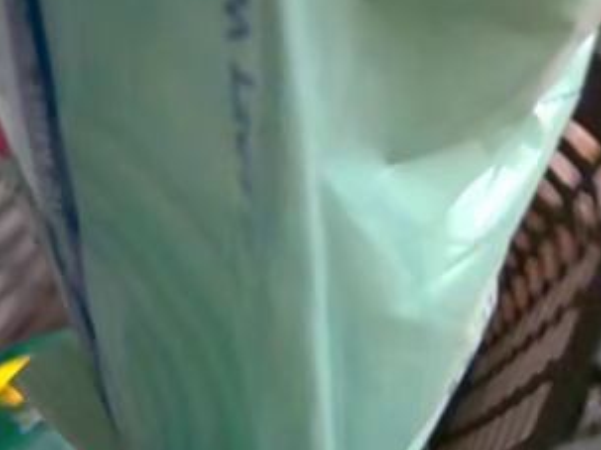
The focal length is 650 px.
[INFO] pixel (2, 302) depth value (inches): 14.2
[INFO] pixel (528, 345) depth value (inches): 12.2
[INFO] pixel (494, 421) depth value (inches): 11.9
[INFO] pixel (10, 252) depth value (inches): 13.8
